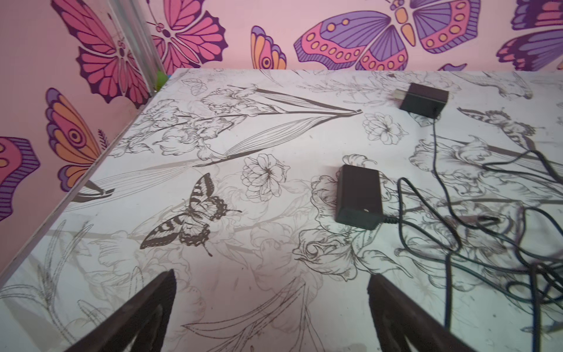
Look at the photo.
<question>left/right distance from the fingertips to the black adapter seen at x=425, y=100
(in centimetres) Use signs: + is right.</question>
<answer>+21.6</answer>
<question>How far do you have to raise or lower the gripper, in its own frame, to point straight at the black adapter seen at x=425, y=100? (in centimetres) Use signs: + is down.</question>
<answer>-4.8</answer>
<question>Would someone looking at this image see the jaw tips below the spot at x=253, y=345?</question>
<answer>no</answer>
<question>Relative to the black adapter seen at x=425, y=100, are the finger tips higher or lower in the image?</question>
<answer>lower</answer>
